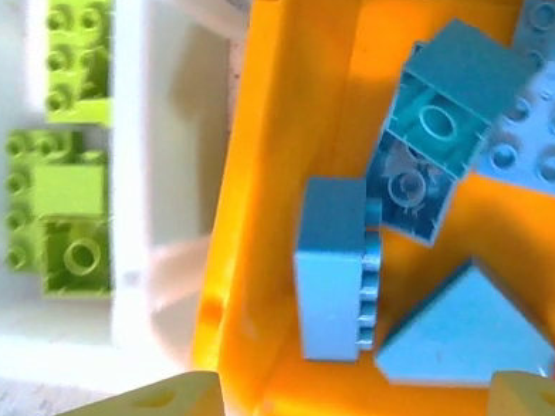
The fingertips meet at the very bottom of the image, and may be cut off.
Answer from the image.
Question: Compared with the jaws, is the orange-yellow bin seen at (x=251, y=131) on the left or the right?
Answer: left

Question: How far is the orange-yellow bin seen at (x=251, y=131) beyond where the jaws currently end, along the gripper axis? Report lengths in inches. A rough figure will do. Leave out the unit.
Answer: 3

